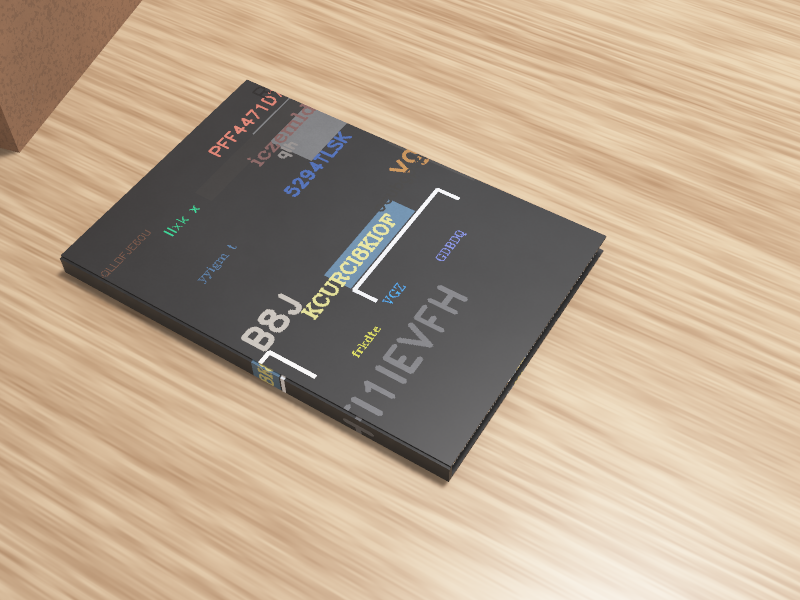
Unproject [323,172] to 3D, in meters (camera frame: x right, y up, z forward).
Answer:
(-0.033, 0.055, 0.473)

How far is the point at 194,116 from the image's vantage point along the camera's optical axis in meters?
0.51

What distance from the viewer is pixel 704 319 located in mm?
434

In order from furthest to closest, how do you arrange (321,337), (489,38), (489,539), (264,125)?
(489,38) > (264,125) > (321,337) > (489,539)

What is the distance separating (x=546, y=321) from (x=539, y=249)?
0.04 meters

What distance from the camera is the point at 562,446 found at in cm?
40.0

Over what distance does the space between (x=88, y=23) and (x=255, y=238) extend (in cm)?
15.7

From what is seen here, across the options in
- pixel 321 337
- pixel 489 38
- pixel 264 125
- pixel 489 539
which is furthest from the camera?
pixel 489 38

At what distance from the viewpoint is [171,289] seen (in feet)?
1.43

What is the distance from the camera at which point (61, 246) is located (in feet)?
1.52

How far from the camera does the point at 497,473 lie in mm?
394

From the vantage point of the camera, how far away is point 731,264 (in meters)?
0.45

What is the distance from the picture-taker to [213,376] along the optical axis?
0.42 meters

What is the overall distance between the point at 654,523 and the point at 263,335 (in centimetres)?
16.0

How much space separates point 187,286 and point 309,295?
4.9 centimetres

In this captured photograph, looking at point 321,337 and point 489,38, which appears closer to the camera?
point 321,337

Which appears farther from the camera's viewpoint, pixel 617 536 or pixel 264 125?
pixel 264 125

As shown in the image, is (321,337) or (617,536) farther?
(321,337)

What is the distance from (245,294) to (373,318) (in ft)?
0.17

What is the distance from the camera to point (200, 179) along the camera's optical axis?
471 millimetres

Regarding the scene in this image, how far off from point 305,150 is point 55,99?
12.8 cm

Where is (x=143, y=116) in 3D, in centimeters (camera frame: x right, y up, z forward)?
(-12.0, 8.6, 51.1)

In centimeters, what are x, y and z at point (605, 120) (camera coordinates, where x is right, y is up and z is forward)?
(9.5, 8.3, 50.5)
